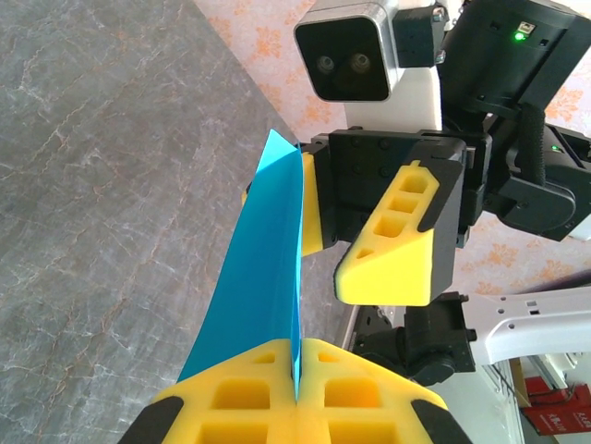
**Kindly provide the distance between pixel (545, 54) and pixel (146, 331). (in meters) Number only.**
0.320

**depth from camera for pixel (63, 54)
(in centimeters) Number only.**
34.6

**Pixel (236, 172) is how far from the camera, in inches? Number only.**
18.2

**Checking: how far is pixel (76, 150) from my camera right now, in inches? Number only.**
12.3

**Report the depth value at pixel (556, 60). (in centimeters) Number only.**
18.6

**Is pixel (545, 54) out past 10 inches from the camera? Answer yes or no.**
No.

